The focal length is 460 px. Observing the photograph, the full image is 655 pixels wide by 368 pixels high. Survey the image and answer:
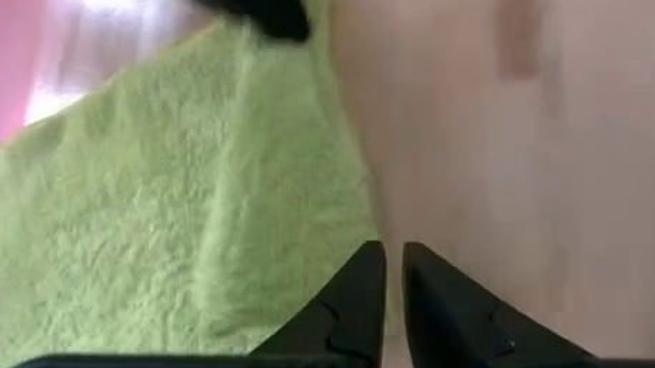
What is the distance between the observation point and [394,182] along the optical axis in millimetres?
147

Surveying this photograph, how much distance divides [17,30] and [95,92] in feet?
0.276

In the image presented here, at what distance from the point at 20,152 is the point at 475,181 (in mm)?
206

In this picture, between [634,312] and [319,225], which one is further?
[319,225]

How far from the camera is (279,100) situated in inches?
6.29

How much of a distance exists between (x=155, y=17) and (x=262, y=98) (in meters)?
0.086

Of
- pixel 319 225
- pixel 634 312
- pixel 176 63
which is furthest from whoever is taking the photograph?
pixel 176 63

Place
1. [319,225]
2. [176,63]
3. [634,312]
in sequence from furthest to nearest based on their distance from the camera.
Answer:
[176,63], [319,225], [634,312]

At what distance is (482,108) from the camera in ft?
0.459

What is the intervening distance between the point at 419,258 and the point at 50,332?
6.64 inches

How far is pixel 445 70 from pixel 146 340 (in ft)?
0.466

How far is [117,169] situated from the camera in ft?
0.641

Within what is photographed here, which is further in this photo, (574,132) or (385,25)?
(385,25)

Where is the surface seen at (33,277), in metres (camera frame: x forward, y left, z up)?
(0.202, 0.124, -0.039)

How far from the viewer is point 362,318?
67 mm

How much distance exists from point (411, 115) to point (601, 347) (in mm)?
85

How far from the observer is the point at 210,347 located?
0.529 ft

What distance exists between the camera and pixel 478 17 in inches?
5.77

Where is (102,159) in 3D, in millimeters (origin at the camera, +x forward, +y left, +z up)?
(200, 94, 10)

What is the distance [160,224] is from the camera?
0.181m

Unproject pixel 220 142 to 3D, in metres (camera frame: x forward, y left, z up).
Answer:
(0.174, 0.039, 0.015)

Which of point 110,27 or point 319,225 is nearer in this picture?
point 319,225

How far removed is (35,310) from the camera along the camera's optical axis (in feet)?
0.650
